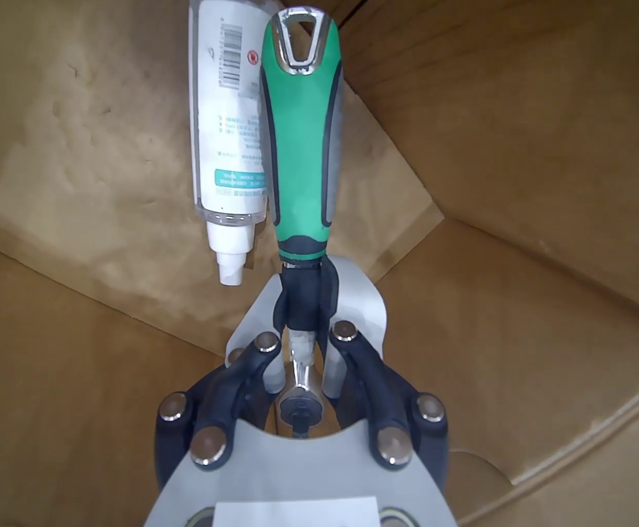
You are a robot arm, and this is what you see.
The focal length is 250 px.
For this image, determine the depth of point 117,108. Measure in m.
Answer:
Roughly 0.126 m from the viewpoint.
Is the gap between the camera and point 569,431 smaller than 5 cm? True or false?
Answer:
False
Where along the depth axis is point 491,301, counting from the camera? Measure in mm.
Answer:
That's 140 mm.
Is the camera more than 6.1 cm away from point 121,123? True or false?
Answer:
True
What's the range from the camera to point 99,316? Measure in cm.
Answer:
The depth is 16.9 cm.
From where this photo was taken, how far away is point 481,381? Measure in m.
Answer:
Maybe 0.121 m.
